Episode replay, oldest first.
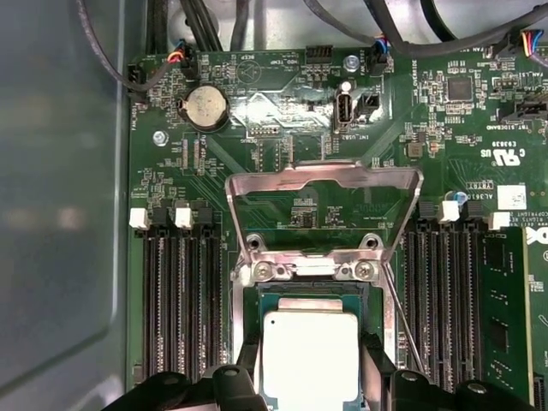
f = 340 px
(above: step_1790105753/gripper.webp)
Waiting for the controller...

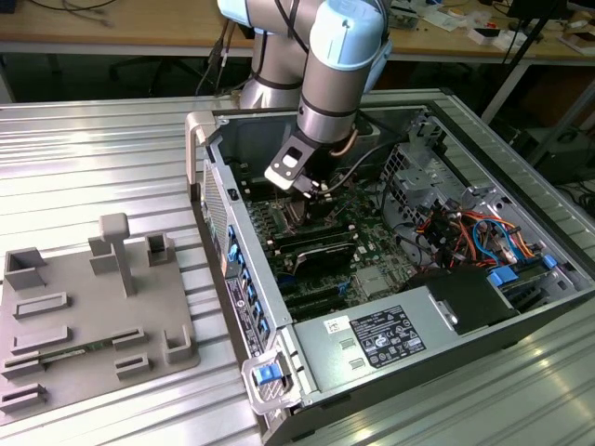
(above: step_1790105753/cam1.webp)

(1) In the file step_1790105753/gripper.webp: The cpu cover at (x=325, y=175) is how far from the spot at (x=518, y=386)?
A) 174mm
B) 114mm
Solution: B
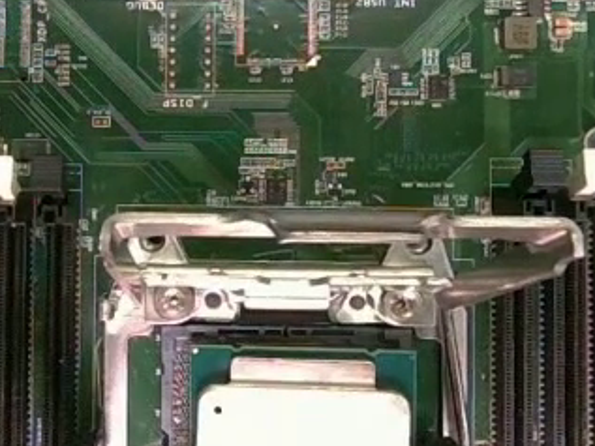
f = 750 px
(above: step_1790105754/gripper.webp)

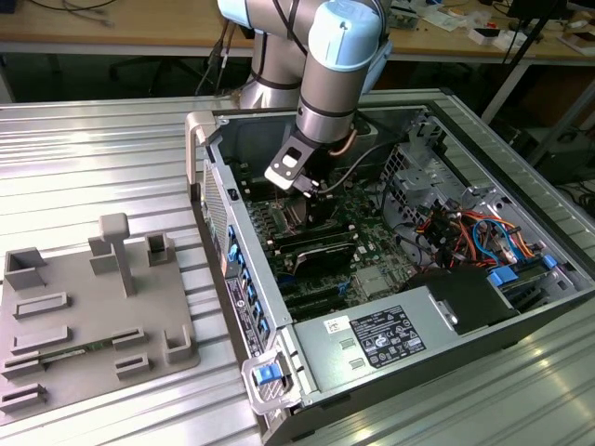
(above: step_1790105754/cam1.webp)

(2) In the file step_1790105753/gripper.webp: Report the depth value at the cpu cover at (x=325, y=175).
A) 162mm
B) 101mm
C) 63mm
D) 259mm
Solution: A
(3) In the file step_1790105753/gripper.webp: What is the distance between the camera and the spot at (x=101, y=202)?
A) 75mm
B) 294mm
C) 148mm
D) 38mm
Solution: C
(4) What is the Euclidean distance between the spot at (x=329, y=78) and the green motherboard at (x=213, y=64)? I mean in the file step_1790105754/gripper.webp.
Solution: 25mm
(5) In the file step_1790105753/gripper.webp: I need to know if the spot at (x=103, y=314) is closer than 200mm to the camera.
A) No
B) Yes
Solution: B
